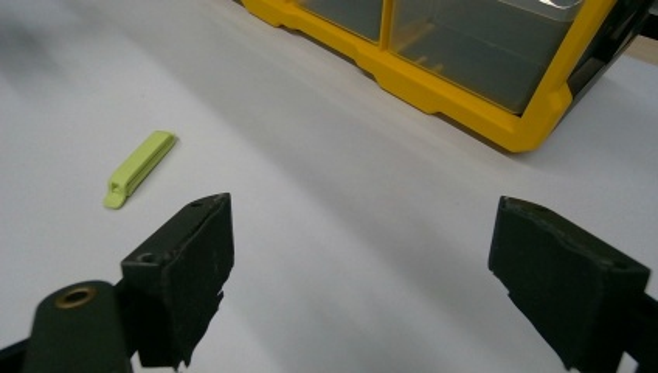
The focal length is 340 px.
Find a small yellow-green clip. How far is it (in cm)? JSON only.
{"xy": [146, 156], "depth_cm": 23.1}
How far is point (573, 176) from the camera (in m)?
0.220
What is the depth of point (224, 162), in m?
0.239
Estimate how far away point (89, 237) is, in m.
0.205
